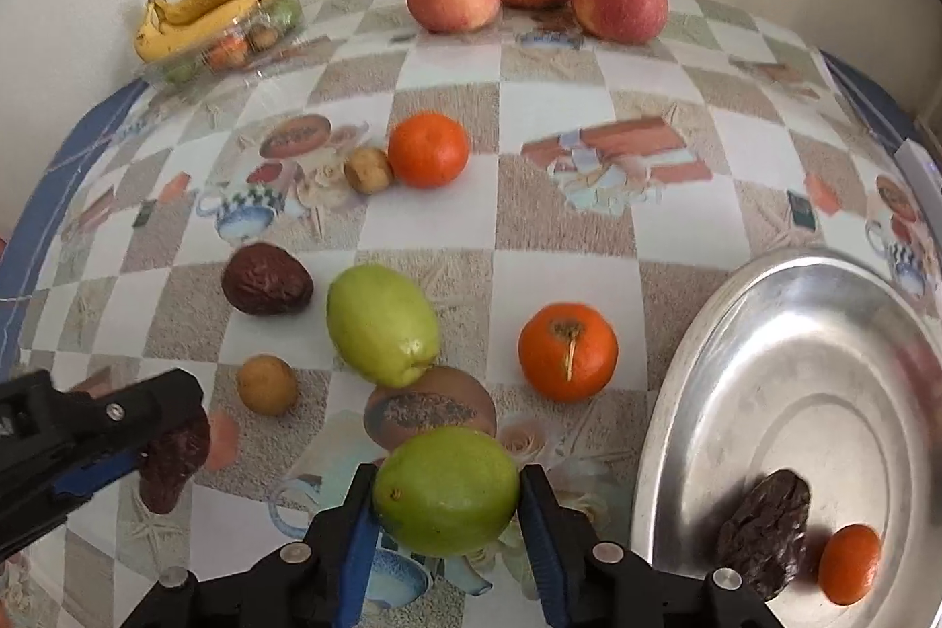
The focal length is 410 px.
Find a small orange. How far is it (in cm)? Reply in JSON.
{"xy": [569, 349], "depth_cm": 12.8}
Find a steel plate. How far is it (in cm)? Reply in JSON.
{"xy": [759, 382], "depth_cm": 14.0}
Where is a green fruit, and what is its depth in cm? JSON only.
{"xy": [446, 491], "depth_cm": 8.7}
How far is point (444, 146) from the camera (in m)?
0.167
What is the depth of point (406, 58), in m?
0.229
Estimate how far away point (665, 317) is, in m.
0.157
